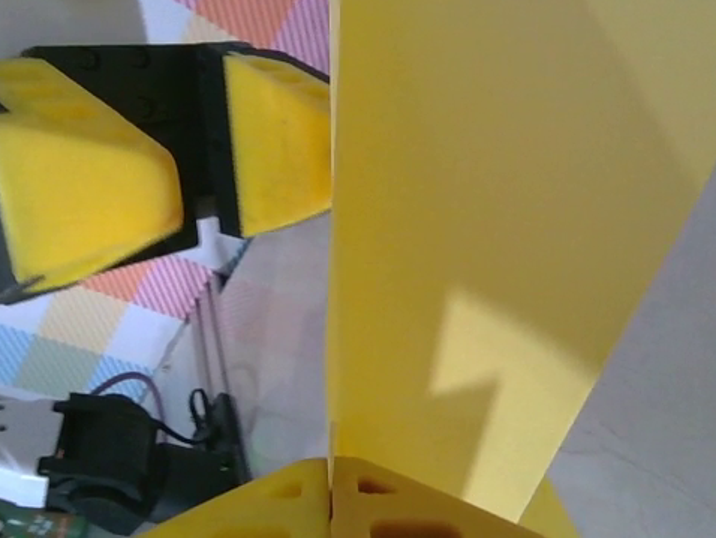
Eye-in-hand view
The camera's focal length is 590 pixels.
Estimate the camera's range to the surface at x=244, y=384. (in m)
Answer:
0.545 metres
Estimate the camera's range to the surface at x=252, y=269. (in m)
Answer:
0.638 metres
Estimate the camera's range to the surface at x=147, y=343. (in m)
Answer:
0.769 metres
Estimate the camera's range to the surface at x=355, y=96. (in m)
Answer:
0.077 metres
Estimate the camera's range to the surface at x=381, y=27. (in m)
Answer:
0.074 metres
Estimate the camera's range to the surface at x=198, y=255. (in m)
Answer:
0.729 metres
